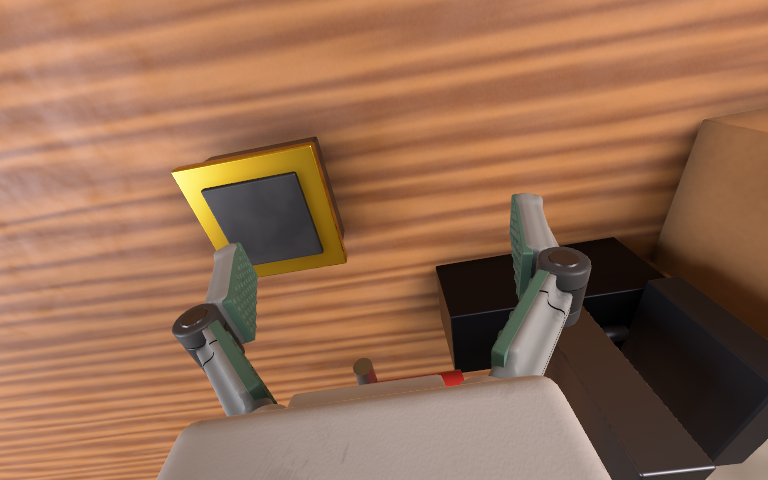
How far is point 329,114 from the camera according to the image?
254 mm

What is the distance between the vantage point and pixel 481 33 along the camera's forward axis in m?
0.23

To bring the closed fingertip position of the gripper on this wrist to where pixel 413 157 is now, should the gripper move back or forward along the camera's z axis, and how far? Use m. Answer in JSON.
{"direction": "forward", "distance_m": 0.118}

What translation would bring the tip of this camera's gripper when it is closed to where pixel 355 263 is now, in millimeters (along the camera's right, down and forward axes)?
(-28, 28, 181)

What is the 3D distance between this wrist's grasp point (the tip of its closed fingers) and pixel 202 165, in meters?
0.16

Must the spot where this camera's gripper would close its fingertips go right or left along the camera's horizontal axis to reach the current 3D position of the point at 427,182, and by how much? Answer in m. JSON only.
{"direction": "right", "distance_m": 0.046}

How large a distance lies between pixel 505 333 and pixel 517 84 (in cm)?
23.9

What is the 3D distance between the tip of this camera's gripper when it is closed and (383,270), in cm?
19.1

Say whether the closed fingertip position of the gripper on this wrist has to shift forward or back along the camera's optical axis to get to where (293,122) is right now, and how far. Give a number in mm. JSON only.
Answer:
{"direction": "forward", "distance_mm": 98}

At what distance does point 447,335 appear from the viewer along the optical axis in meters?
0.34

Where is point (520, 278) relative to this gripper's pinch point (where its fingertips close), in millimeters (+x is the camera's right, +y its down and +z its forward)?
(57, 16, -43)

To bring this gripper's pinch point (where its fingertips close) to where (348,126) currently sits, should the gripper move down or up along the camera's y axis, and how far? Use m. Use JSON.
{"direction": "up", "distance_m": 0.098}

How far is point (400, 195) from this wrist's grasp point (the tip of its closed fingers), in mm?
146

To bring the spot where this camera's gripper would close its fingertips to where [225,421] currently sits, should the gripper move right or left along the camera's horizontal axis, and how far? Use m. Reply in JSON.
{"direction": "left", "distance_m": 0.028}

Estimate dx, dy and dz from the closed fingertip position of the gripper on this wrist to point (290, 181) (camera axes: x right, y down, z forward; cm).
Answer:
(-6.7, -4.3, 6.8)

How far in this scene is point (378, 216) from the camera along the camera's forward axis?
1.010 ft

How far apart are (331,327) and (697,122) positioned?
43.4 centimetres

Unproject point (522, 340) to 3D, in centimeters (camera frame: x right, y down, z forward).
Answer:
(3.7, 2.7, 7.9)

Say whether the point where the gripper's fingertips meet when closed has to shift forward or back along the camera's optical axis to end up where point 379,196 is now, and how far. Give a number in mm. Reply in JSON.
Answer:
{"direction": "forward", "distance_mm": 138}

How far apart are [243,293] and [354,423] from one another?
9.6 cm
